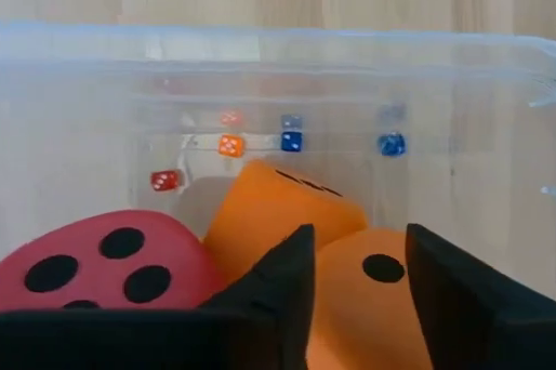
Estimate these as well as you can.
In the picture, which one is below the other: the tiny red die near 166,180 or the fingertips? the fingertips
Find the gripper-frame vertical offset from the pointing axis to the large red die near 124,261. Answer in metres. 0.021 down
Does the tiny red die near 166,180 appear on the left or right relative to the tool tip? left
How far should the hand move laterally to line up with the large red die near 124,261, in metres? 0.088 to the left
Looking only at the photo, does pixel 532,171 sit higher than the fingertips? yes
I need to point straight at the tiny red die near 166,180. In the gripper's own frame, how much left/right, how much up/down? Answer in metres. 0.126 to the left / 0.032 down
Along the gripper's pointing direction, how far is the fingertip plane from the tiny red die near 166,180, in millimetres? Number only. 141
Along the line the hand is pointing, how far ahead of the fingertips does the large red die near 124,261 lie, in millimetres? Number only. 20
